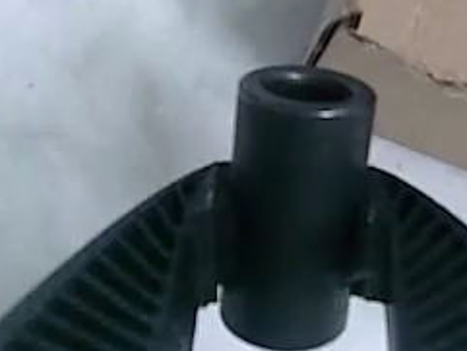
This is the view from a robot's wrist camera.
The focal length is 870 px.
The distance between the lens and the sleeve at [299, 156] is 118 mm.
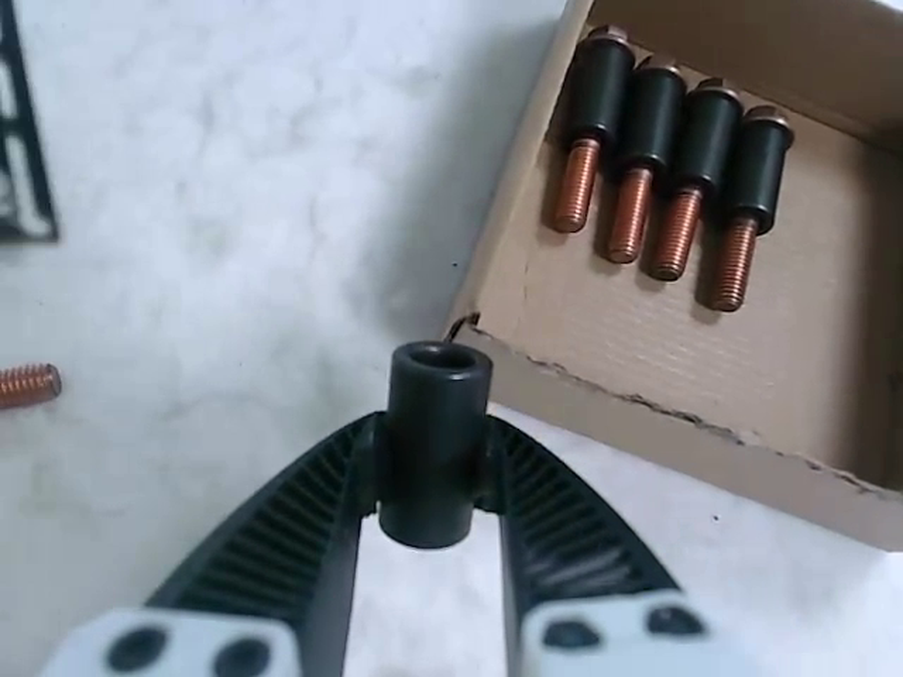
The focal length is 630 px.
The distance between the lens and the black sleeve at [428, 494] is 123 mm.
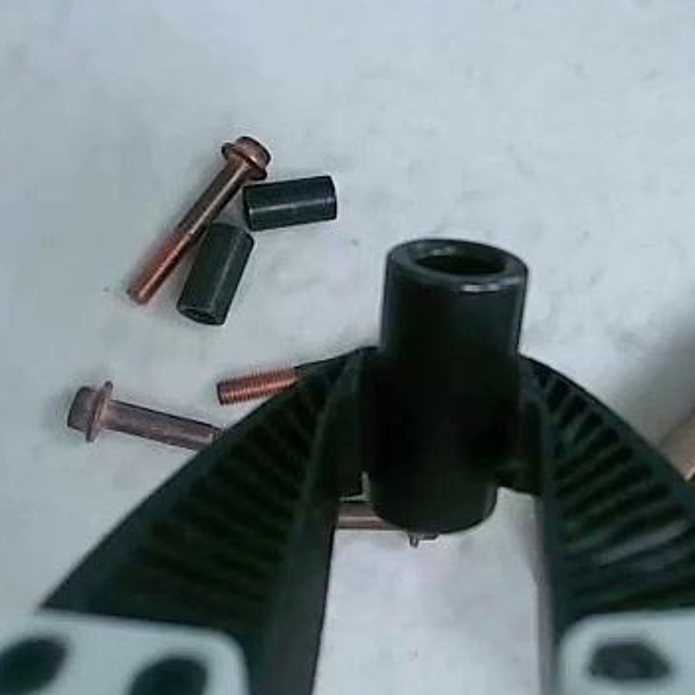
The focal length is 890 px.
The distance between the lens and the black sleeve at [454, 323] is 121 mm.
